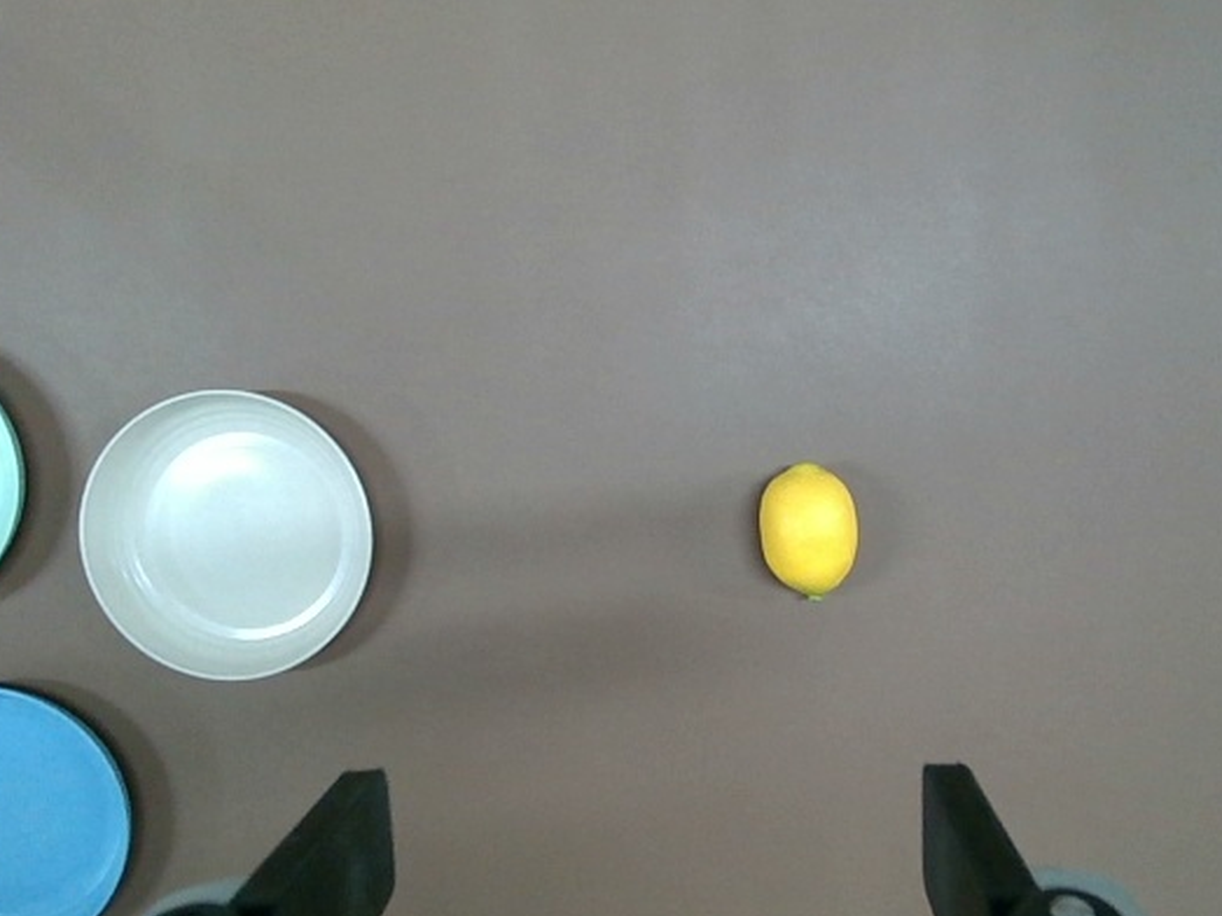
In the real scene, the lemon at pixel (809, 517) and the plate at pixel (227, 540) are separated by 39.9cm, point to point.
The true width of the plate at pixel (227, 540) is 19.6cm.
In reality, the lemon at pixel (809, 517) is 6.1cm wide.
